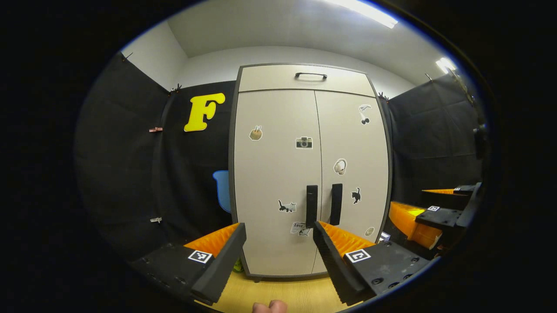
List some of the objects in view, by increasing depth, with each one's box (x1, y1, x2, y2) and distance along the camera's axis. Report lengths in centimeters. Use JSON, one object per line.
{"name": "beige cabinet", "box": [229, 64, 390, 277], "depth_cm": 39.2}
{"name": "yellow letter F", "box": [184, 93, 225, 132], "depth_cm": 80.3}

